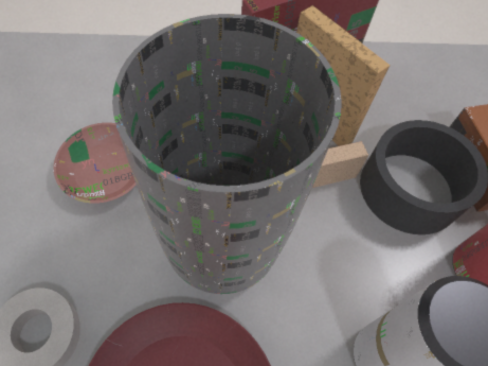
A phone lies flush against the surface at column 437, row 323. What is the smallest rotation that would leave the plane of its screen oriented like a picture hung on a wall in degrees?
90
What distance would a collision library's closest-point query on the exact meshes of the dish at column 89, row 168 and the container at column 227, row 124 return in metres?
0.035
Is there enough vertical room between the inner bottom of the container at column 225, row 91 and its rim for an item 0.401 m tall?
no
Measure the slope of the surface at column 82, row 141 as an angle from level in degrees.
47
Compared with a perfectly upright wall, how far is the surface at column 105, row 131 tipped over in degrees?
40
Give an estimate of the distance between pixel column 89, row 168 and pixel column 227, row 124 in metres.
0.163
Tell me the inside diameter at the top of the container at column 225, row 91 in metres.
0.110
